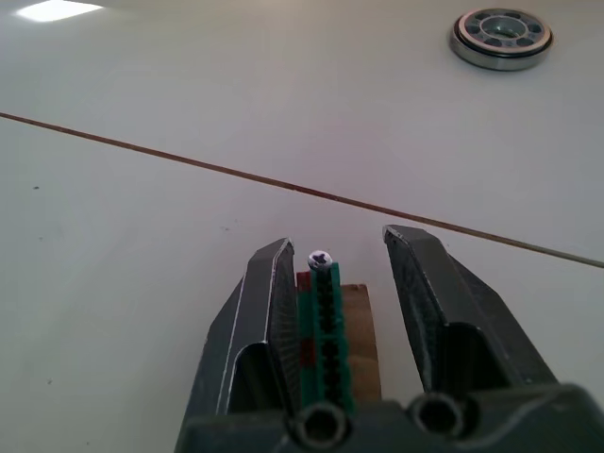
For pixel 46,234 versus pixel 301,287, closer to the camera is pixel 301,287.
For pixel 85,311 versus the green connector block seen at 326,312, closer to the camera is the green connector block seen at 326,312.
For pixel 214,360 versus pixel 344,349, closer to the camera is pixel 214,360.
For pixel 162,246 versus pixel 295,317, closer to the camera is pixel 295,317.
